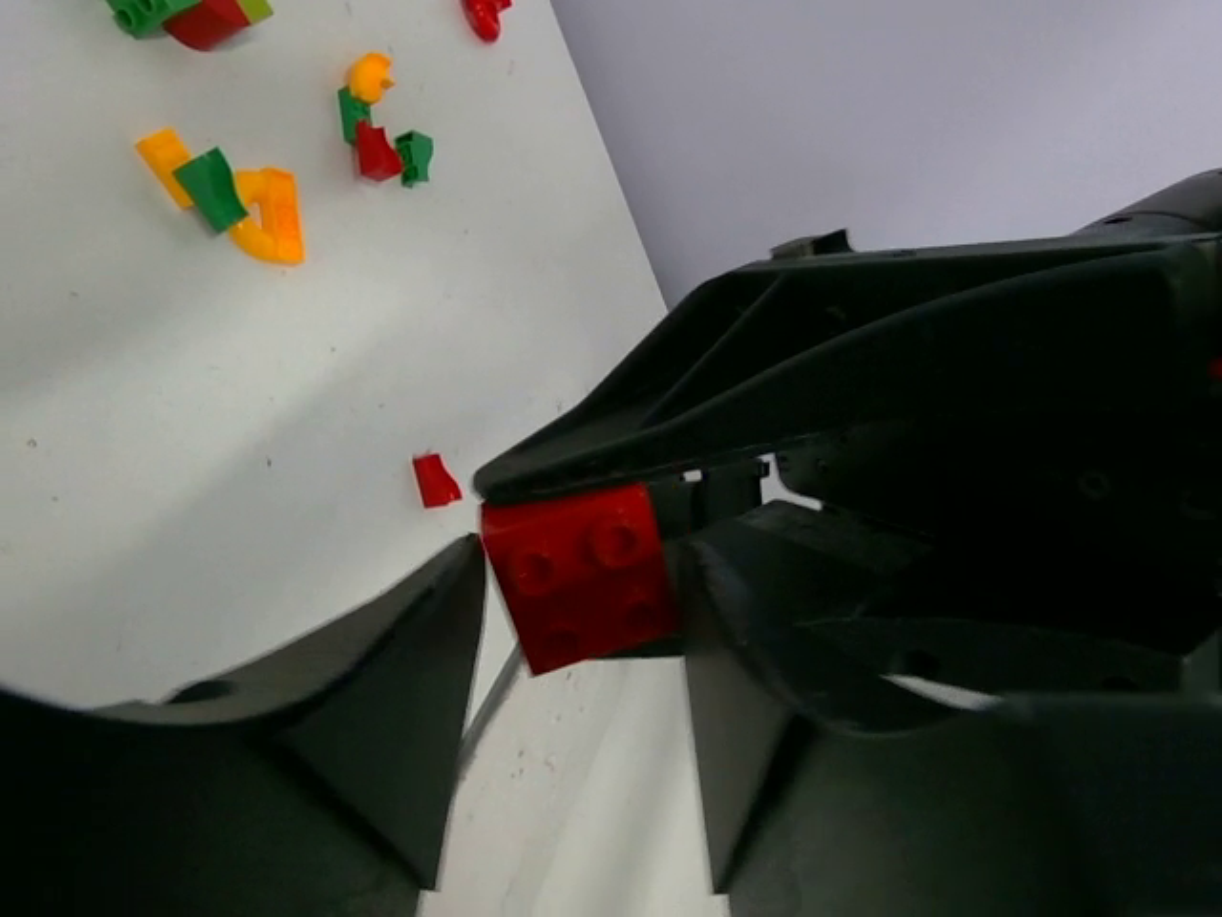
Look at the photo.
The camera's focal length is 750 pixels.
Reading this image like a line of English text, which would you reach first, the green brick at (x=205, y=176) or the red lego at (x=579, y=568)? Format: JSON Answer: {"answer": "the green brick"}
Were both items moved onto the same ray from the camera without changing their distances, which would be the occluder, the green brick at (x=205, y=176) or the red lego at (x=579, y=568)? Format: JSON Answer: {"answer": "the red lego"}
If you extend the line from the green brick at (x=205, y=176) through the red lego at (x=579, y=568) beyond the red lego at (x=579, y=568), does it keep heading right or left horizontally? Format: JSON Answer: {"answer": "right"}
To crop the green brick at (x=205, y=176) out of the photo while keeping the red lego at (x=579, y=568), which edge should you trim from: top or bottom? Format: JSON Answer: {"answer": "top"}
